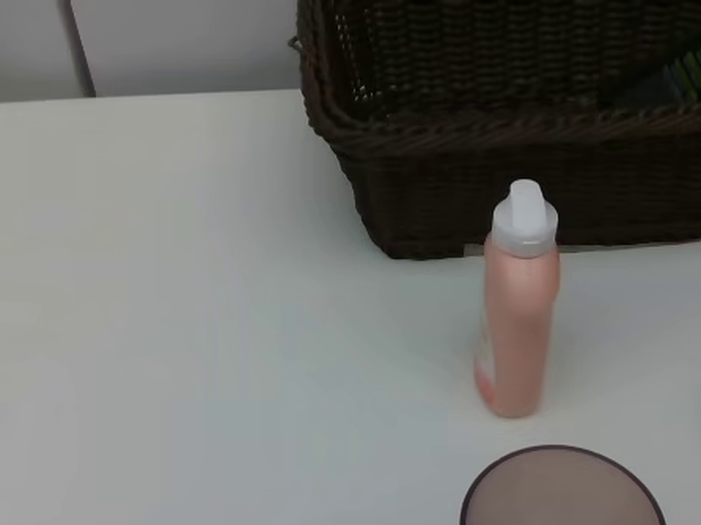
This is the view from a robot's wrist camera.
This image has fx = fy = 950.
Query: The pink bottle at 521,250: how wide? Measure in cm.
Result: It's about 3.1 centimetres across.
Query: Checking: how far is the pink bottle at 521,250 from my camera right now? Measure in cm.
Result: 40.7 centimetres or so.
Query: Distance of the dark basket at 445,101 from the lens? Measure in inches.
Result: That's 24.6 inches.
